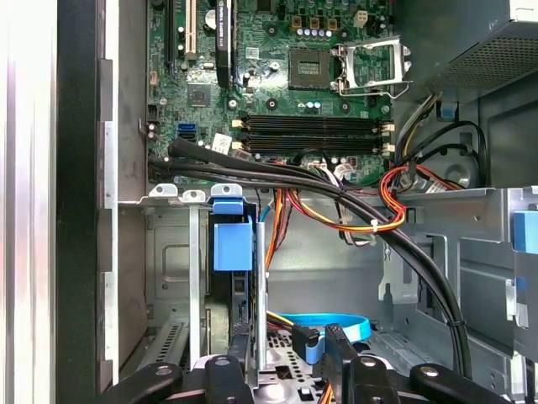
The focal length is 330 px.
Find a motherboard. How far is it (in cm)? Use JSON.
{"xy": [244, 71], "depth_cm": 32.6}
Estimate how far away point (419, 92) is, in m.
0.333
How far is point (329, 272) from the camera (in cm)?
35.1
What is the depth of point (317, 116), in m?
0.330
